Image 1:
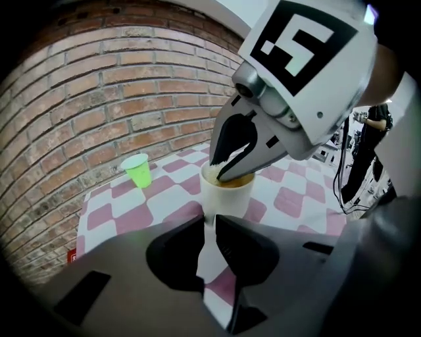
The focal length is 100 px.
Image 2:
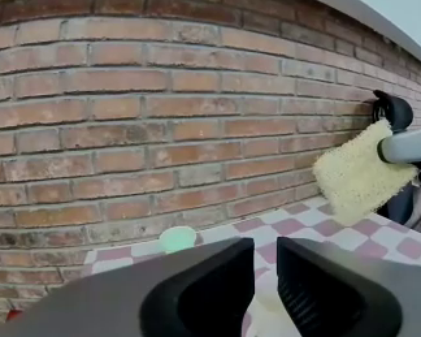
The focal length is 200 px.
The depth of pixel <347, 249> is 15.5 inches.
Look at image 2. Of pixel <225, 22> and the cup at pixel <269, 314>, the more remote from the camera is pixel <225, 22>.
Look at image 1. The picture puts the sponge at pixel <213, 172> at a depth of 6.1 inches.
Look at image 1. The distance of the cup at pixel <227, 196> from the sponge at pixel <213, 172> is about 1.9 inches.
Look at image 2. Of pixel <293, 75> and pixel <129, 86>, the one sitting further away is pixel <293, 75>.
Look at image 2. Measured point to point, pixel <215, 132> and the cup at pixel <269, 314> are 16.4 inches apart.
